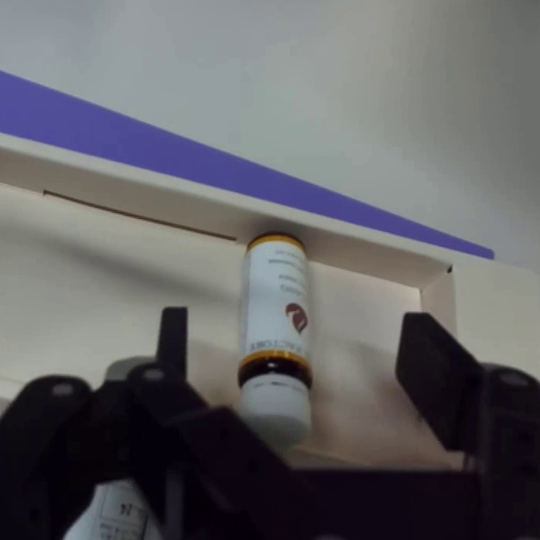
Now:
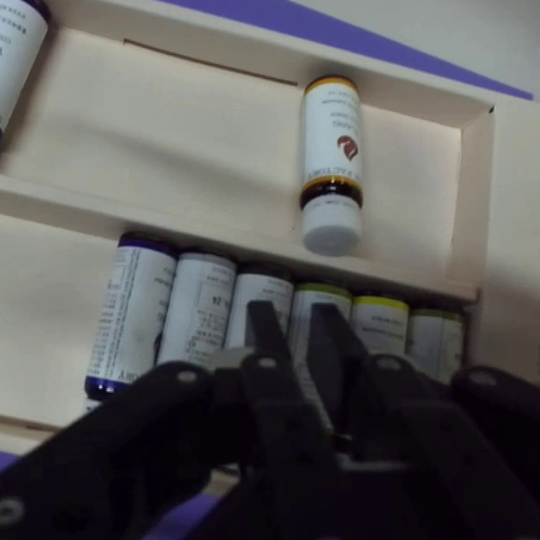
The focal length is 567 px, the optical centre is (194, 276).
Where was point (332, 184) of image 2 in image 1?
[276, 360]
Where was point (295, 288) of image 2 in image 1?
hidden
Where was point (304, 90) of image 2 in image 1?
[246, 246]
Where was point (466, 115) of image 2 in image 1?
[424, 274]
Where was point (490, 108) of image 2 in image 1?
[448, 268]
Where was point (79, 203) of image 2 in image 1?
out of view
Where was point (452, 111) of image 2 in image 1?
[407, 271]
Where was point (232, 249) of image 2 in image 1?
hidden
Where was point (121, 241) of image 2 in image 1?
hidden
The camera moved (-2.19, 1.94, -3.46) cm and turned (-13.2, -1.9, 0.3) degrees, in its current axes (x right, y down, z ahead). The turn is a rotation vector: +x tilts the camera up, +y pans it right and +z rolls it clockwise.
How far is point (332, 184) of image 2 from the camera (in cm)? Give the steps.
Same point in image 1: (276, 360)
Lens distortion: small
Without the rotation = (276, 360) rotated by (13.2, 1.9, -0.3) degrees = (295, 228)
Shift in y = 228 - 184 = 44 px
Pixels from centre = 228 - 276 = -48 px
Depth = (focal length * move down - pixels from centre * move ahead) / shift = (567 * 1.94 - (-48) * (-3.46)) / 44 = (1099.98 - 166.08) / 44 = 933.9 / 44 = 21.2 cm
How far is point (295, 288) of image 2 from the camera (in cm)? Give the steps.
Same point in image 1: hidden, so can't triangulate
Depth by eye: about 22.4 cm
